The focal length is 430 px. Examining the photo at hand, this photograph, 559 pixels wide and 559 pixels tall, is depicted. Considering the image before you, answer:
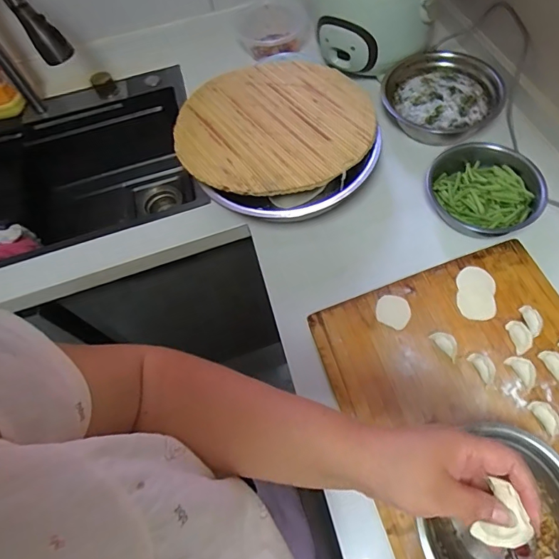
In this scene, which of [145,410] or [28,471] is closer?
[28,471]

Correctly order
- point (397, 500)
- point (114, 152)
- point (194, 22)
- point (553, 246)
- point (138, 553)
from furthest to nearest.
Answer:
point (114, 152), point (194, 22), point (553, 246), point (397, 500), point (138, 553)

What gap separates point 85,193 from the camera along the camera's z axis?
1145 mm

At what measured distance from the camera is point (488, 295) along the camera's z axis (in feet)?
1.986

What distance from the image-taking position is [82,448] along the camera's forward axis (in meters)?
0.265

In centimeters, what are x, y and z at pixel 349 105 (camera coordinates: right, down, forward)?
(12.8, -31.5, 73.0)

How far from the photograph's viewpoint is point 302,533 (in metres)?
0.669

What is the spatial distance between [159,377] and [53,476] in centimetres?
13.1

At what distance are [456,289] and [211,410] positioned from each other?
1.378ft

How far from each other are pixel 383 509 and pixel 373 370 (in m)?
0.159

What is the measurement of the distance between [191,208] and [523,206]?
58.0 centimetres

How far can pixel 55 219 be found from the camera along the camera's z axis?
1.130 m

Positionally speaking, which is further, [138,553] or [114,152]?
[114,152]

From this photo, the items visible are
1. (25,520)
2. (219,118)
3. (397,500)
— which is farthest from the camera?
(219,118)

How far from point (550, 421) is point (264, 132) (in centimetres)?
59.6

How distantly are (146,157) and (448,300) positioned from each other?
858 mm

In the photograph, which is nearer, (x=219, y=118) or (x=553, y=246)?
(x=553, y=246)

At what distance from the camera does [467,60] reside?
0.774 metres

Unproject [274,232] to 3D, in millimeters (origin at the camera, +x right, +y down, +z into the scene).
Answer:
(-5, -86, 757)

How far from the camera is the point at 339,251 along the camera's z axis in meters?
0.715

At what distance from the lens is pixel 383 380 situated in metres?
0.592

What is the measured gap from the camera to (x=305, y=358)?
2.201 feet

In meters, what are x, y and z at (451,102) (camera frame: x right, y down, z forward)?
(0.320, -0.329, 0.729)
